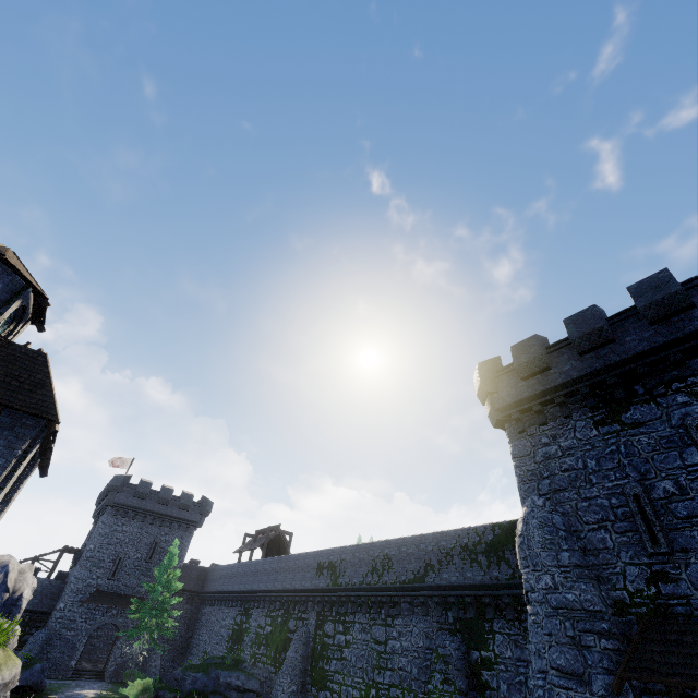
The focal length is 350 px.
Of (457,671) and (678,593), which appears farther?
(457,671)

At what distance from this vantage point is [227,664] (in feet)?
81.8

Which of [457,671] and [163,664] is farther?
[163,664]

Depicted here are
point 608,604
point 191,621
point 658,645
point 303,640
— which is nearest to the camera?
point 658,645

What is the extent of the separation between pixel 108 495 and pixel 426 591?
37.1 m

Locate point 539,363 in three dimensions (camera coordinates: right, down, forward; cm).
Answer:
(846, 65, 1552)

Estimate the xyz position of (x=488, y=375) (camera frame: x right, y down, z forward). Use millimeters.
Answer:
(7041, 1353, 17672)

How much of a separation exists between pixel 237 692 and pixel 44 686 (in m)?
13.1

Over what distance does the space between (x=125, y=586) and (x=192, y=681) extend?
1766 cm

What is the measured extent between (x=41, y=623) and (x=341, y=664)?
33031 millimetres

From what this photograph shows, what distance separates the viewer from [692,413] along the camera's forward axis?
36.7 ft

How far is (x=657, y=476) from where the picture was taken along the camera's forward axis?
11.2 m

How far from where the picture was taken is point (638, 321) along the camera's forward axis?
13.4 m

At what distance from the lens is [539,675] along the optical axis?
10578mm

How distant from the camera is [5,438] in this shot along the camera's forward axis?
40.1ft

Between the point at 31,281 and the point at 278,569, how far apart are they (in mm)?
28242

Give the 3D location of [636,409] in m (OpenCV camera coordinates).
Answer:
(10.30, 2.17, 12.51)

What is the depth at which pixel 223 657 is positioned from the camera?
26016 millimetres

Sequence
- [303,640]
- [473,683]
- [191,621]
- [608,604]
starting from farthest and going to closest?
[191,621], [303,640], [473,683], [608,604]

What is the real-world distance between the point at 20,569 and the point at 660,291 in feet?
101

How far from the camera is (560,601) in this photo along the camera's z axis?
1118 cm

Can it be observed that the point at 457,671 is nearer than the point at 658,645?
No

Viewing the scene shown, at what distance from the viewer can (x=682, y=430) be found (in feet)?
36.9
